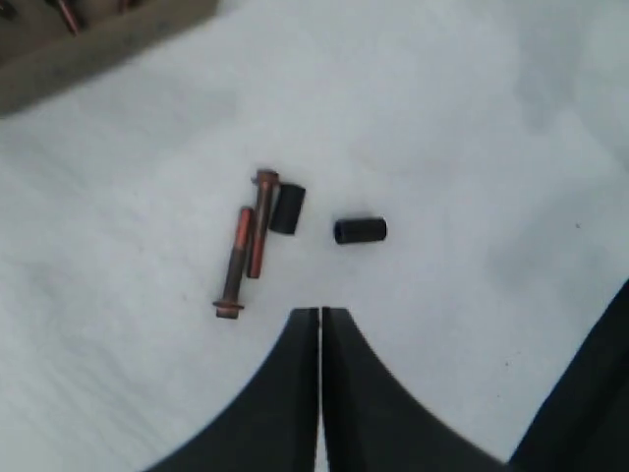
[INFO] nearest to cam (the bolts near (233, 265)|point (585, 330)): The bolts near (233, 265).
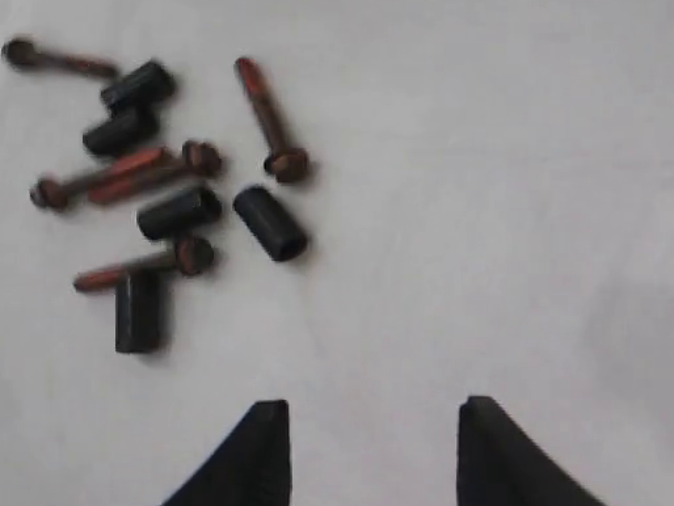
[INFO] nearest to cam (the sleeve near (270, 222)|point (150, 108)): The sleeve near (270, 222).
